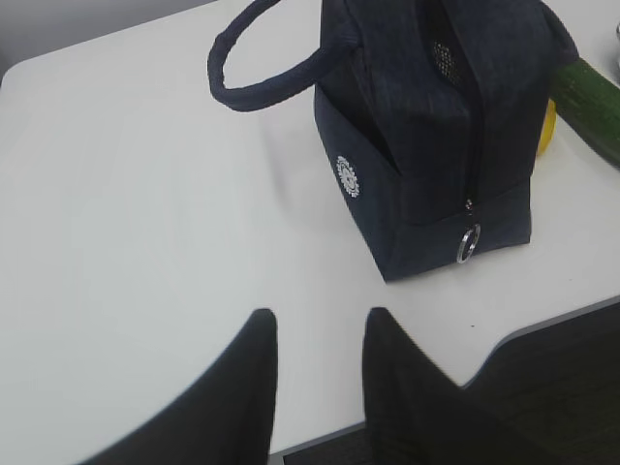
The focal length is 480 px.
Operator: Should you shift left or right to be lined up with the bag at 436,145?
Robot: right
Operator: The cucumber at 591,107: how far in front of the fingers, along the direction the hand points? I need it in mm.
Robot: about 326 mm
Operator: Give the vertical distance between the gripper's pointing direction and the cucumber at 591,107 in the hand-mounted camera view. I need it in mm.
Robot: up: 12 mm
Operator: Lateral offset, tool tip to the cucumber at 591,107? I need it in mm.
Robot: right: 240 mm
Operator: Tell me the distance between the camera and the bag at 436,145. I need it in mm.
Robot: about 277 mm
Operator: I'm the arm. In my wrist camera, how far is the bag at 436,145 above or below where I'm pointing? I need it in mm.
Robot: up: 12 mm
